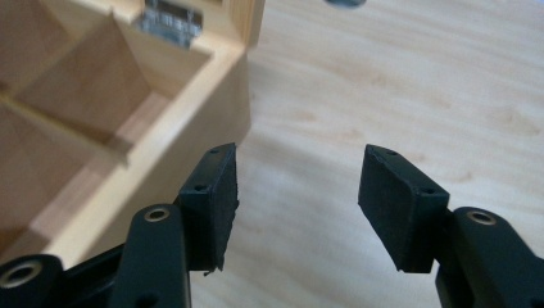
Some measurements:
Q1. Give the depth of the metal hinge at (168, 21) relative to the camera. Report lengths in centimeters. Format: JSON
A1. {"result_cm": 15.1}

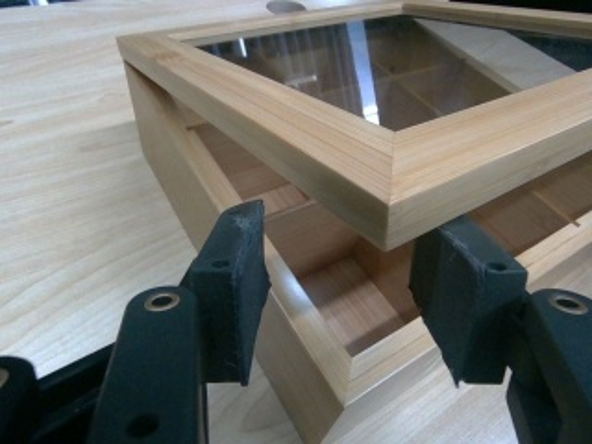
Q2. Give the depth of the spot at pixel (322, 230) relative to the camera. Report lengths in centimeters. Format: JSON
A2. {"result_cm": 20.6}

